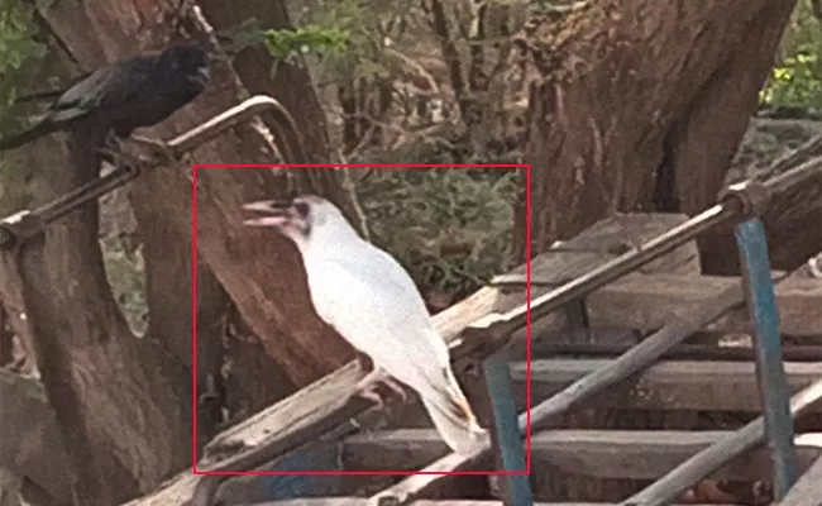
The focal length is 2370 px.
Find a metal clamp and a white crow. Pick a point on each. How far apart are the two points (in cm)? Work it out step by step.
Metal clamp: pixel (749, 196), depth ≈ 316.2 cm
White crow: pixel (374, 311), depth ≈ 337.2 cm
Difference across the image ≈ 52.8 cm
Depth difference = 337.2 - 316.2 = 21.0 cm
Total distance = √(difference across the image² + depth difference²) = √(52.8² + 21.0²) = 56.8 cm
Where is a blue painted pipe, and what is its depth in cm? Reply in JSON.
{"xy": [766, 349], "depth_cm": 322.3}
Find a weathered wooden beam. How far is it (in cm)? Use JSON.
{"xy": [692, 290], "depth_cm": 368.2}
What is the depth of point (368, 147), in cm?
382.1
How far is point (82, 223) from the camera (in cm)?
396.4
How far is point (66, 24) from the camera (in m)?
3.931
